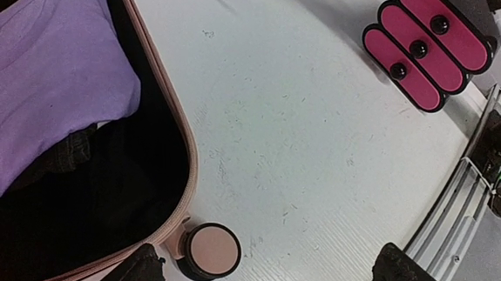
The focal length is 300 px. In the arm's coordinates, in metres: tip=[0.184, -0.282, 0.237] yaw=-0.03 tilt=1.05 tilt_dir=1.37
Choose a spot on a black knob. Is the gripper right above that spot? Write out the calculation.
Black knob: at (438, 23)
Going straight down, the gripper lands at: (215, 274)
Gap right in the image ≈ 0.284 m
Gap up in the image ≈ 0.312 m
Image right, in the arm's axes = (cos(yaw), sin(yaw)) = (cos(-0.03), sin(-0.03)) = (1.000, -0.030)
Image up, in the arm's axes = (-sin(yaw), cos(yaw)) = (0.030, 1.000)
Move = gap right * image right + gap up * image up = 0.284 * (1.000, -0.030) + 0.312 * (0.030, 1.000) = (0.293, 0.303) m
Target = tip + move = (0.184, -0.282) + (0.293, 0.303) = (0.477, 0.021) m
Length of the move = sqrt(0.293^2 + 0.303^2) = 0.421 m
Lined up (within 0.02 m)? 0.421 >= 0.02, so no
